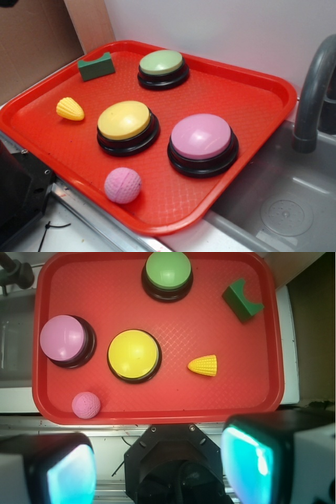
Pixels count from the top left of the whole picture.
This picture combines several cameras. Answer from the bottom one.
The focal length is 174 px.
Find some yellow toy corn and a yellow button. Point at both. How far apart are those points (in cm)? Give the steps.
Yellow toy corn: pixel (203, 364), depth ≈ 26.6 cm
Yellow button: pixel (134, 354), depth ≈ 25.3 cm
Offset in the image plane ≈ 10.5 cm
Depth offset = 26.6 − 25.3 = 1.3 cm
Distance = √(offset in the image plane² + depth offset²) = √(10.5² + 1.3²) = 10.6 cm
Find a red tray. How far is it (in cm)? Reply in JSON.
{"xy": [158, 409], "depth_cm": 28.6}
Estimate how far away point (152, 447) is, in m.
0.26
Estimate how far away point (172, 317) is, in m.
0.29
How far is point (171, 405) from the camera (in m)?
0.29
